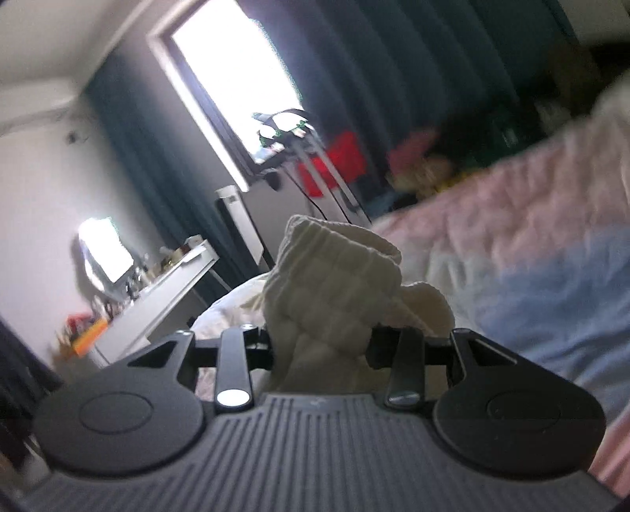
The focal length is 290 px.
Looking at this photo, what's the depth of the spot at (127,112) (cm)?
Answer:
188.3
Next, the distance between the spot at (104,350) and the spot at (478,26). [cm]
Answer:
249.9
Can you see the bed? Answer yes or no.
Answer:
Yes.
